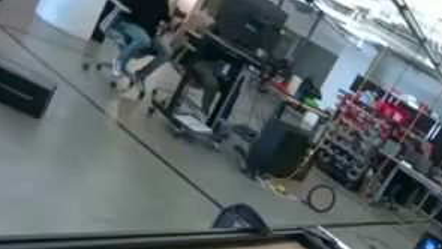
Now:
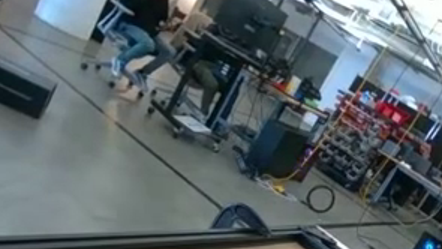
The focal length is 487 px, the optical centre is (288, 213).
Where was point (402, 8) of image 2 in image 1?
[402, 7]
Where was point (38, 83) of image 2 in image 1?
[39, 83]
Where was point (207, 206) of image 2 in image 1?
[208, 205]
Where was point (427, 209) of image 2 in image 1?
[428, 208]
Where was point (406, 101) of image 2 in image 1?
[407, 100]
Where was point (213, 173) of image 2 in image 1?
[214, 172]
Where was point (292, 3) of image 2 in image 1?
[293, 3]
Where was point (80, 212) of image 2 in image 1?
[80, 211]
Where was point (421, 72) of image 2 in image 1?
[422, 72]
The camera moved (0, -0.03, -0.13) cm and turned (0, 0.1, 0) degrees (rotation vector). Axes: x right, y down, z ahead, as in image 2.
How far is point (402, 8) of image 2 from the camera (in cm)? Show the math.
In image 1: (402, 7)
Lens distortion: small
Corrected for the turn = (402, 7) rotated by (0, -0.1, 0) degrees = (401, 7)
Shift in x = 401 - 402 = -1 px, too small to triangulate
Estimated depth ~ 447.1 cm
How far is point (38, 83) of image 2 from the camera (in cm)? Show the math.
In image 1: (39, 83)
Lens distortion: small
Corrected for the turn = (39, 83) rotated by (0, -0.1, 0) degrees = (38, 83)
Shift in x = 38 - 38 = 0 px, too small to triangulate
Estimated depth ~ 266.9 cm
